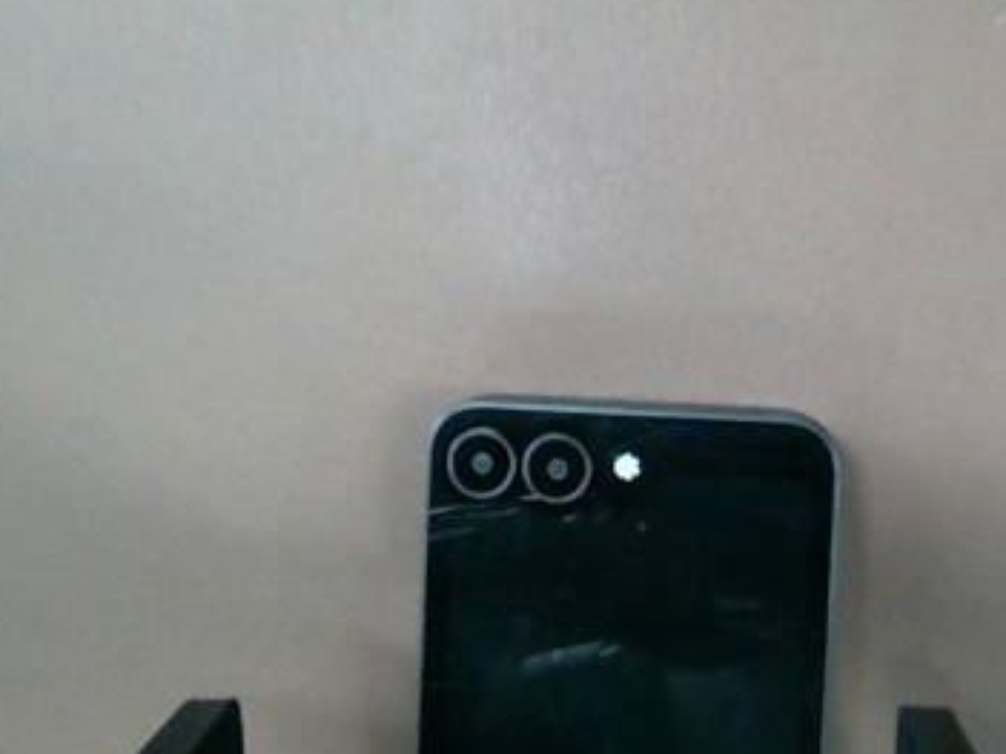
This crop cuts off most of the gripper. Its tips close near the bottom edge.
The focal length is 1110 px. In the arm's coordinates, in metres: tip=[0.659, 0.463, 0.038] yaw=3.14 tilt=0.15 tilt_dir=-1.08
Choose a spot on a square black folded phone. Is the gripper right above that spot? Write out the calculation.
Square black folded phone: pixel (623, 640)
Going straight down, the gripper lands at: (602, 666)
Error right in the picture ≈ 0.004 m
Error up in the picture ≈ 0.005 m
Picture right, in the arm's axes = (cos(yaw), sin(yaw)) = (cos(3.14), sin(3.14)) = (-1.000, 0.002)
Picture up, in the arm's axes = (-sin(yaw), cos(yaw)) = (-0.002, -1.000)
Move = error right × picture right + error up × picture up = 0.004 × (-1.000, 0.002) + 0.005 × (-0.002, -1.000) = (-0.004, -0.005) m
Goal = tip + move = (0.659, 0.463) + (-0.004, -0.005) = (0.655, 0.458) m
Length of the move = √((-0.004)² + (-0.005)²) = 0.006 m
Lined up (within 0.02 m)? 0.006 < 0.02, so yes
